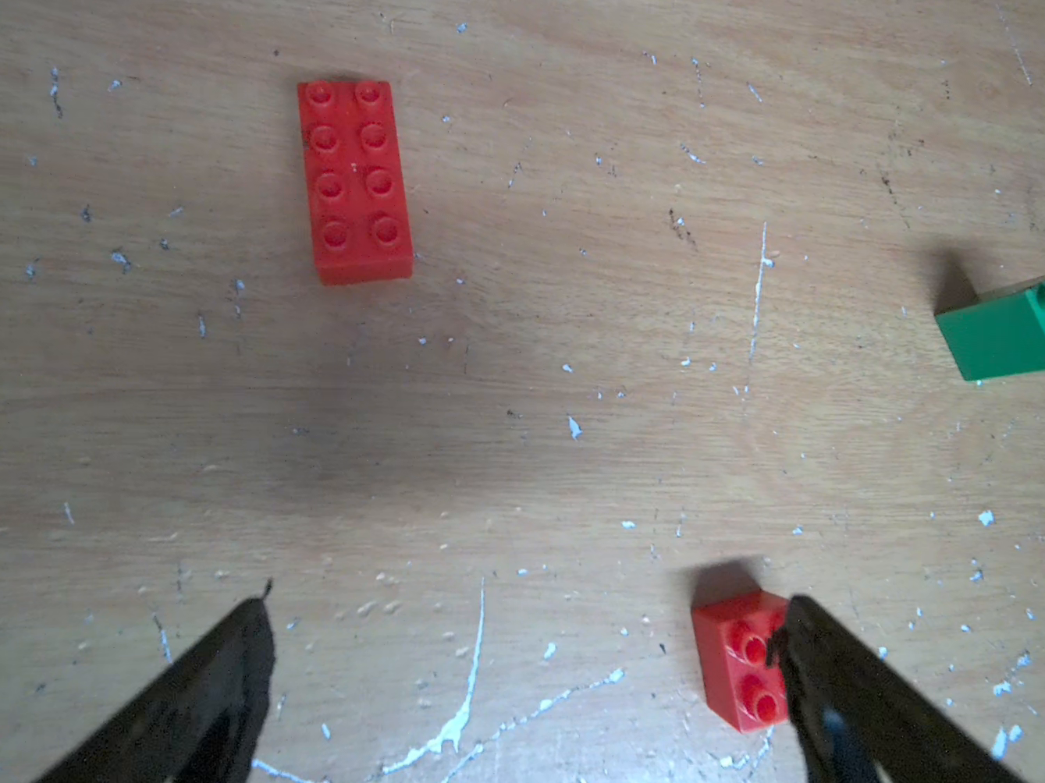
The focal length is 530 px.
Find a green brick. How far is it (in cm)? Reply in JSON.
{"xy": [1035, 327], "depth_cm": 21.3}
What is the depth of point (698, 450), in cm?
20.8
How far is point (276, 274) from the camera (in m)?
0.186
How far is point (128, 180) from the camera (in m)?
0.182
